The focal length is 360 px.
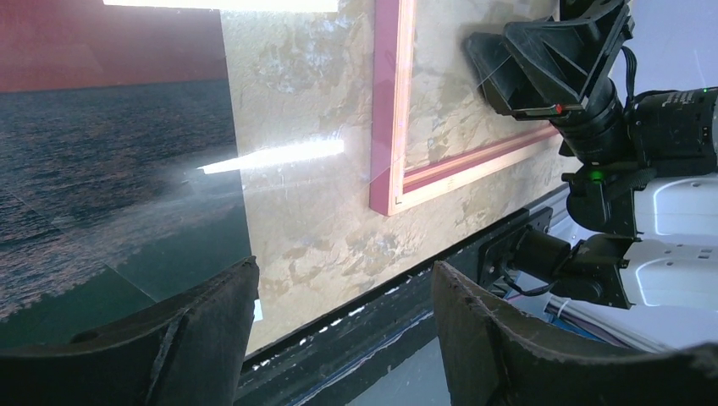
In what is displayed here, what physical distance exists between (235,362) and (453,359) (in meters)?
0.07

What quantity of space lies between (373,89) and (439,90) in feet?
0.24

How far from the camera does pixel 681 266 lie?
1.183ft

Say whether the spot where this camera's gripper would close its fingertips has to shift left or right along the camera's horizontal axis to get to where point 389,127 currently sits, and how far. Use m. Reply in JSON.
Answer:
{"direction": "right", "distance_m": 0.025}

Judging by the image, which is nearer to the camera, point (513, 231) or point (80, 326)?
point (80, 326)

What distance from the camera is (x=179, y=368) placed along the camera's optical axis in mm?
80

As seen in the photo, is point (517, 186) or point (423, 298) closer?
point (423, 298)

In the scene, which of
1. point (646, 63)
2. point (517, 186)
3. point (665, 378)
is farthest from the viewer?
point (646, 63)

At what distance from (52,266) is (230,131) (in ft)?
0.32

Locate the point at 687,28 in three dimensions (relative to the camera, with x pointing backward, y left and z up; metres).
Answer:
(-0.542, -0.486, 0.268)

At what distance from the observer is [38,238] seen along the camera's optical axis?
14.7cm

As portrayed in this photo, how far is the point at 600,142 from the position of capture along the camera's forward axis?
0.35 m

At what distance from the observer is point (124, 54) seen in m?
0.15

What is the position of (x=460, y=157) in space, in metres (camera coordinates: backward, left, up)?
(-0.343, -0.090, 0.046)

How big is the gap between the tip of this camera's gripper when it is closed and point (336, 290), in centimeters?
15.0

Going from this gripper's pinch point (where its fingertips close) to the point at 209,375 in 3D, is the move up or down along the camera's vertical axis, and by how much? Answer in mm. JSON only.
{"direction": "down", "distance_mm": 21}

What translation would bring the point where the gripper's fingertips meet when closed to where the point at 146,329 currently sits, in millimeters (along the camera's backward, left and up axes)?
(73, 38, -2)

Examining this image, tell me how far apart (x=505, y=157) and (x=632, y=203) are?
0.413 ft

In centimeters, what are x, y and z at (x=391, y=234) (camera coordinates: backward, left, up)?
(-31.7, -2.3, -2.5)

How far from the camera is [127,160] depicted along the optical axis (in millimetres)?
159

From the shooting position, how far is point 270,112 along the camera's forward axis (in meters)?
0.20

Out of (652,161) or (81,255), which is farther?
(652,161)

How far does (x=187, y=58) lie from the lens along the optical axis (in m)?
0.16

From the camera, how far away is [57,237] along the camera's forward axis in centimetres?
15.1

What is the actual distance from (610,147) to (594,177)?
3.3 cm

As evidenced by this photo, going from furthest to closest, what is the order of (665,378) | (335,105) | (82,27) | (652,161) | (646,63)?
(646,63) → (652,161) → (335,105) → (82,27) → (665,378)

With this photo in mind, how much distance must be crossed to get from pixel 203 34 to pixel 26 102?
7.1cm
